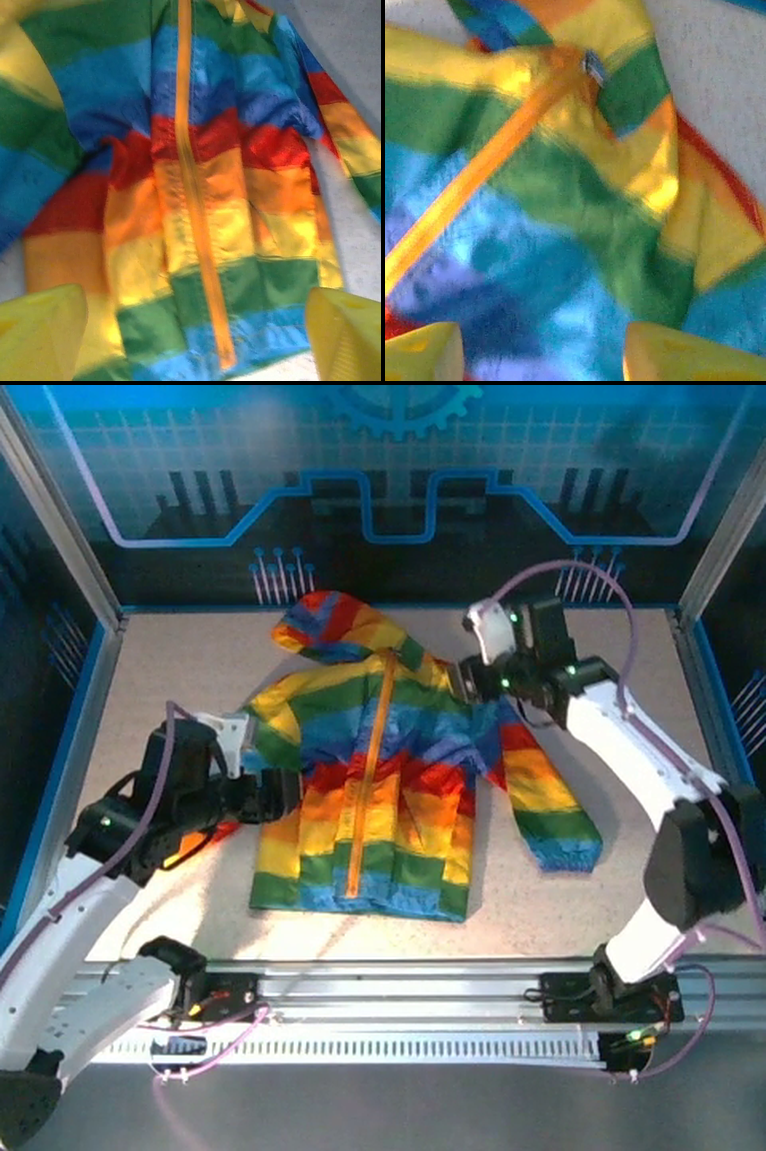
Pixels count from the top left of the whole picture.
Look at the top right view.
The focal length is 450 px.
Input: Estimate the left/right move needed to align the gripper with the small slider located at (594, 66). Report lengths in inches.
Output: Close to 1.6 in right.
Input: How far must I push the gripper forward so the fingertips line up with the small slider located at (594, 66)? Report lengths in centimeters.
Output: About 26.7 cm along the axis.
